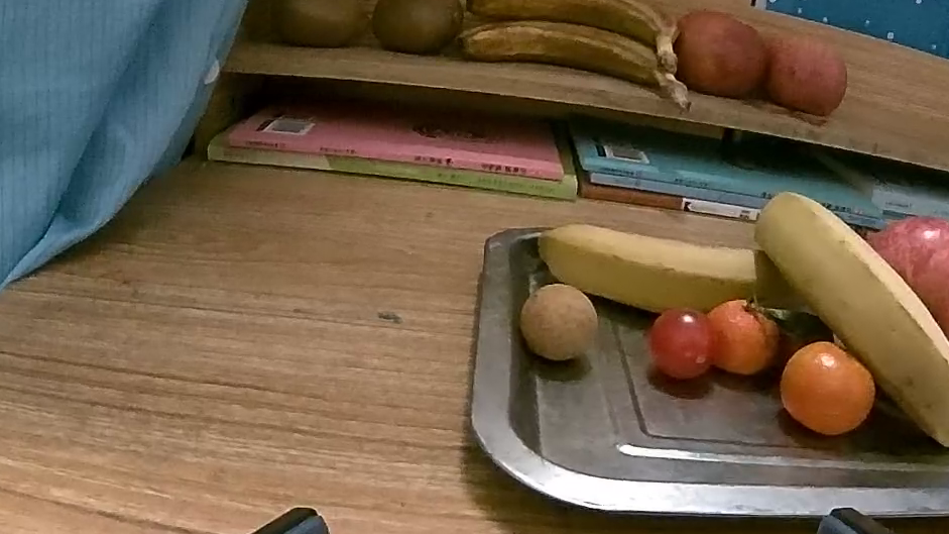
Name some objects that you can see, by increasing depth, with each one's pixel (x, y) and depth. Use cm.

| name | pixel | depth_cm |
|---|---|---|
| red grape | [681, 342] | 25.9 |
| yellow banana | [645, 273] | 30.0 |
| pink book | [460, 140] | 47.9 |
| blue book | [743, 175] | 49.3 |
| yellow banana | [576, 46] | 49.9 |
| red apple | [804, 74] | 50.1 |

